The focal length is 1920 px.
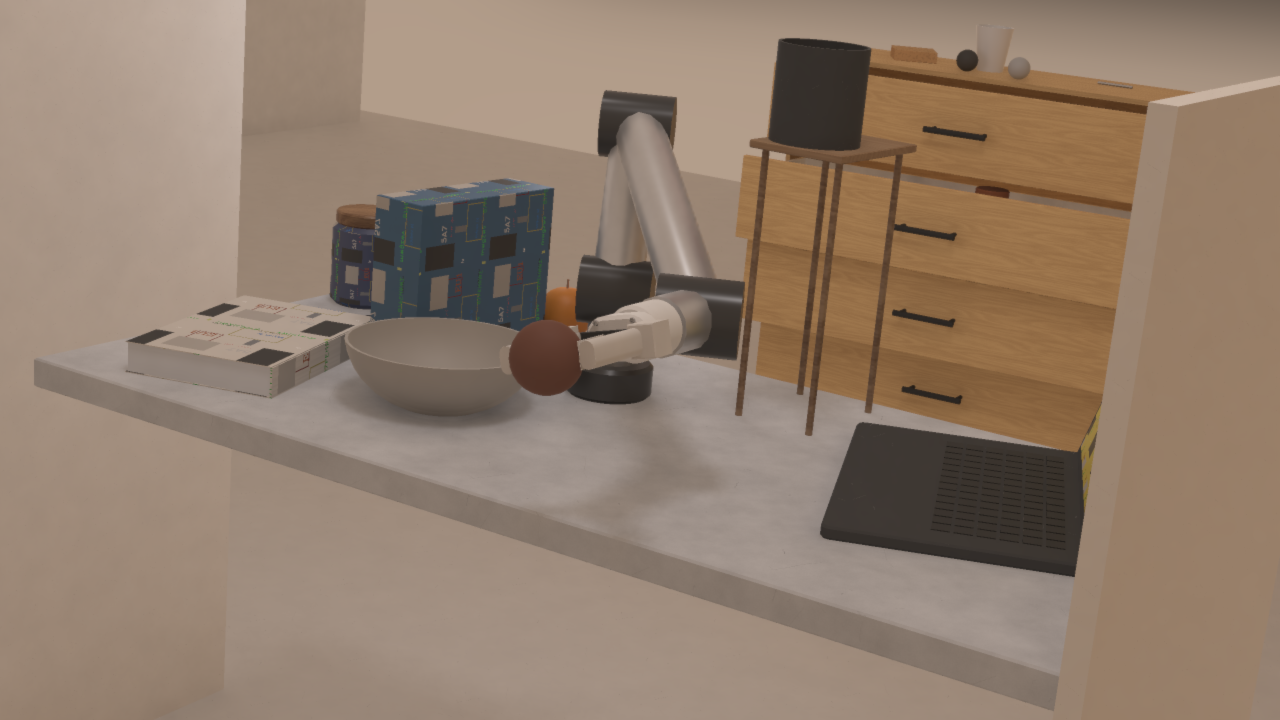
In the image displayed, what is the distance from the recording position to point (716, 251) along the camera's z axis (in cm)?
579.7

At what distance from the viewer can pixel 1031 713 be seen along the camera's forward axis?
279.0 centimetres

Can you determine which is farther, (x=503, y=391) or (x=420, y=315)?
(x=420, y=315)

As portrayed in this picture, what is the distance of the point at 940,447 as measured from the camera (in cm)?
183.4

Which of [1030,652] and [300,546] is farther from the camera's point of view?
[300,546]

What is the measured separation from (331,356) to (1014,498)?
70.5 centimetres

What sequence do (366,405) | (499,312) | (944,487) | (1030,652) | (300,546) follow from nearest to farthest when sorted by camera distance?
(1030,652) → (944,487) → (366,405) → (499,312) → (300,546)

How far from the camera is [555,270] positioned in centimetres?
535.3

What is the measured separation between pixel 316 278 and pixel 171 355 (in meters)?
3.181

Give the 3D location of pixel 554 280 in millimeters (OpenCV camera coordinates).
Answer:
(-233, -217, 5232)

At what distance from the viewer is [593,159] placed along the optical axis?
7257 millimetres

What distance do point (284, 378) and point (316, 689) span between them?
922mm

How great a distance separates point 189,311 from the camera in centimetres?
242.8

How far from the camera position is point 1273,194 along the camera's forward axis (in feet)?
4.921

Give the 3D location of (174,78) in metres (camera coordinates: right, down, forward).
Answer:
(-0.563, -0.341, 2.323)

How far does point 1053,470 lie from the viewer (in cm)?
179.0

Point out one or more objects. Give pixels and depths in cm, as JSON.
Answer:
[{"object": "book", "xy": [246, 346], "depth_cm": 189.4}, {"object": "mug", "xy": [819, 94], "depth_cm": 180.1}]

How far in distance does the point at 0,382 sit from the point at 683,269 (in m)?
0.940
